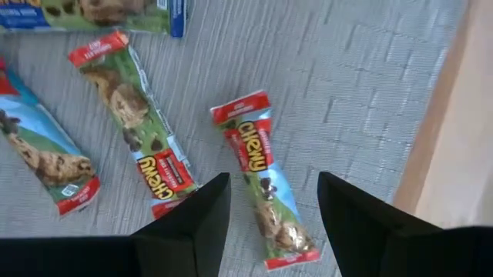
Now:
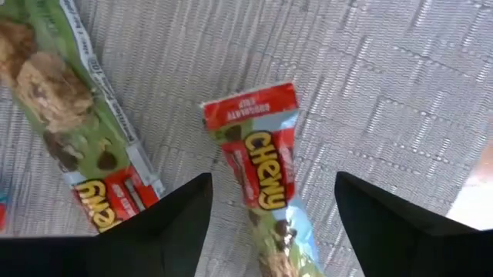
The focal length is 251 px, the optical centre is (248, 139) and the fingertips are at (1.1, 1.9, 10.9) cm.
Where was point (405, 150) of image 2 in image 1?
[356, 133]
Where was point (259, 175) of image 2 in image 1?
[247, 149]
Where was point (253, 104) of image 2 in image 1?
[242, 106]
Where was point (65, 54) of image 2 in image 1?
[134, 84]
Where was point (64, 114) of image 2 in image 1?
[133, 118]
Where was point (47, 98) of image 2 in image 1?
[124, 109]
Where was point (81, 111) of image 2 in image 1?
[142, 116]
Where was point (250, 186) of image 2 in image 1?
[242, 158]
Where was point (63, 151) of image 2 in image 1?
[132, 139]
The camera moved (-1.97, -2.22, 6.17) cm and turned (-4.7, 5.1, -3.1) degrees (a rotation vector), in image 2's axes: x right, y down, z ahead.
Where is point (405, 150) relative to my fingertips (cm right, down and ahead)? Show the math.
In image 1: (356, 133)
Lens distortion: small
With the camera's turn undone = (356, 133) rotated by (4.7, -5.1, 3.1) degrees = (332, 118)
Parallax in x = 332 - 405 = -73 px
Pixels from centre = 332 - 248 = 84 px
Depth = (focal length * move right - pixels from centre * move ahead) / parallax = (251 * (-1.97) - 84 * 6.17) / (-73) = (-494.47 - 518.28) / (-73) = -1012.75 / (-73) = 13.9 cm
Right of the camera = (x - centre x) * depth / focal length = (405 - 248) * 13.9 / 251 = 8.7 cm
Down from the camera = (y - centre y) * depth / focal length = (150 - 139) * 13.9 / 251 = 0.6 cm
Offset = (right, down, depth) - fingertips = (8.7, 0.6, 13.9) - (1.1, 1.9, 10.9) = (7.6, -1.3, 3.0) cm
Between the fingers? no
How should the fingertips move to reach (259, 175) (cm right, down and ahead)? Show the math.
In image 1: (247, 149)
Lens distortion: small
With the camera's turn undone = (247, 149) rotated by (4.7, -5.1, 3.1) degrees = (225, 128)
Parallax in y = 128 - 175 = -47 px
Pixels from centre = 128 - 139 = -11 px
Depth = (focal length * move down - pixels from centre * move ahead) / parallax = (251 * (-2.22) - (-11) * 6.17) / (-47) = (-557.22 - (-67.87)) / (-47) = -489.35 / (-47) = 10.4 cm
Right of the camera = (x - centre x) * depth / focal length = (259 - 248) * 10.4 / 251 = 0.5 cm
Down from the camera = (y - centre y) * depth / focal length = (175 - 139) * 10.4 / 251 = 1.5 cm
Offset = (right, down, depth) - fingertips = (0.5, 1.5, 10.4) - (1.1, 1.9, 10.9) = (-0.6, -0.4, -0.5) cm
Between the fingers? yes
